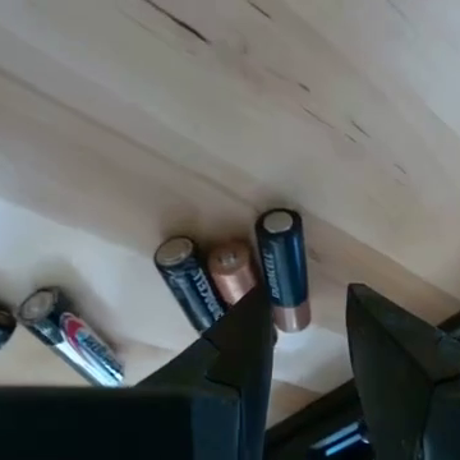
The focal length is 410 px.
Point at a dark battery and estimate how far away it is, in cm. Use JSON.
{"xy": [180, 267], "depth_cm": 12.3}
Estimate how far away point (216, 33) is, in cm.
8.8
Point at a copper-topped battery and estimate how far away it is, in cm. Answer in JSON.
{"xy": [229, 260], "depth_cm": 12.7}
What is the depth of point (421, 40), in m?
0.095
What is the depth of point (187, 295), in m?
0.129
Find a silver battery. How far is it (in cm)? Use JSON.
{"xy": [45, 313], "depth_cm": 13.0}
